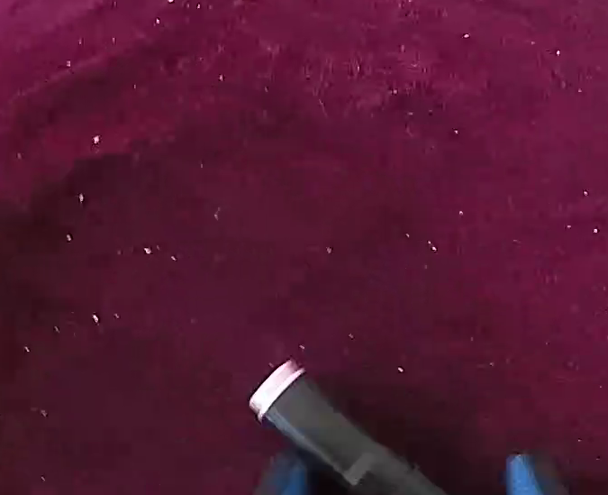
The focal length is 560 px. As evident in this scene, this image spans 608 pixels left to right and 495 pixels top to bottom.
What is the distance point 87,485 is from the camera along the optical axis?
5.23 inches

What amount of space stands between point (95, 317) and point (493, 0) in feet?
0.587

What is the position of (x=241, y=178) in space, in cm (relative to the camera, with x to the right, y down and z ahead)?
(-1.9, -2.1, 16.8)

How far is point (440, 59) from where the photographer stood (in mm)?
180

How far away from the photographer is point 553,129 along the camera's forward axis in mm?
162

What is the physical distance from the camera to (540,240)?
0.479 ft

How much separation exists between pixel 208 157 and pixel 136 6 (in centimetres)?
9.7

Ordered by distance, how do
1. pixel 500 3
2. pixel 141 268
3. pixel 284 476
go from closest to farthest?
pixel 284 476 < pixel 141 268 < pixel 500 3

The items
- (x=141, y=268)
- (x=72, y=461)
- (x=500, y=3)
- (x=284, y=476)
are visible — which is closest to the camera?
(x=284, y=476)

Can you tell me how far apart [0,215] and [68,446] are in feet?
0.287

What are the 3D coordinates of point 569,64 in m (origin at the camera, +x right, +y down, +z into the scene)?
(0.090, -0.068, 0.174)

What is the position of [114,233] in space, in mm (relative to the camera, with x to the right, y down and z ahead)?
(-59, -5, 166)

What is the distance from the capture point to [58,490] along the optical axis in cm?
13.3

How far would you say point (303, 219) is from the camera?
158 millimetres

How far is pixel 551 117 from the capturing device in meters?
0.165

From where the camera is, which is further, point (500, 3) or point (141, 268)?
point (500, 3)

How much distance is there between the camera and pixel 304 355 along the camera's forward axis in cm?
14.0

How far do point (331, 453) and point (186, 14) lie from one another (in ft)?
0.579

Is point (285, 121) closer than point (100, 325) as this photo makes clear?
No

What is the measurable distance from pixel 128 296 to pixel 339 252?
0.203 ft

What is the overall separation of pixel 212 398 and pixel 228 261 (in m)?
0.038

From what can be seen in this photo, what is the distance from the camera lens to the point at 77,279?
16.1cm

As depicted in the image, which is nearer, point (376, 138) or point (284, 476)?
point (284, 476)
